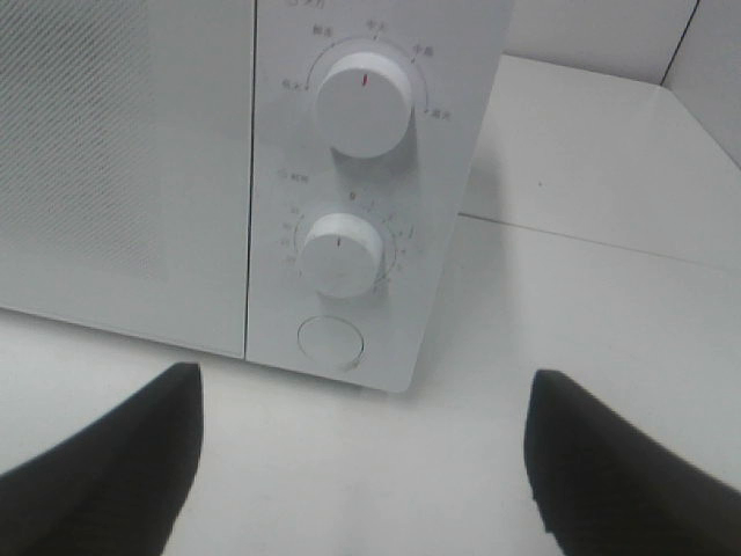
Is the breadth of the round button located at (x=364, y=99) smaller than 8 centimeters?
yep
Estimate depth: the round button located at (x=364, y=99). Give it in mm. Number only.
216
